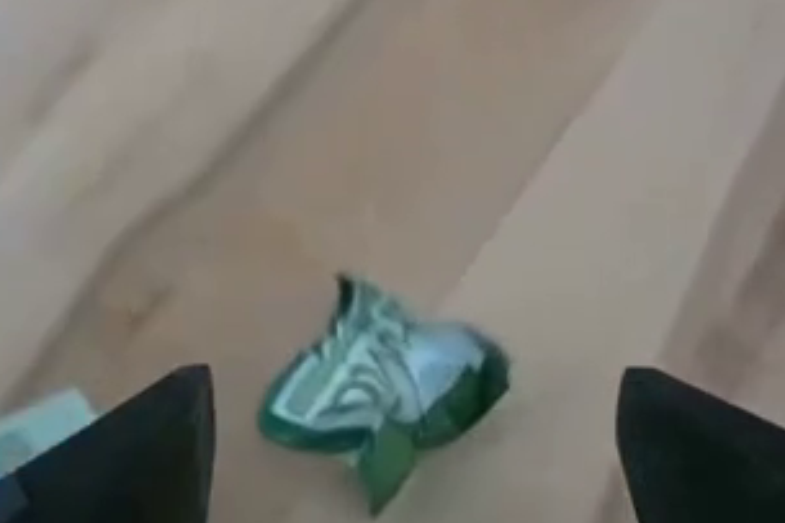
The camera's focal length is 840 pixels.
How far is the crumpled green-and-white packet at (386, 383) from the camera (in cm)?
14.5
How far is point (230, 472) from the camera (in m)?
0.150
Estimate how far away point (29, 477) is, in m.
0.074
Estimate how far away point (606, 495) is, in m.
0.150
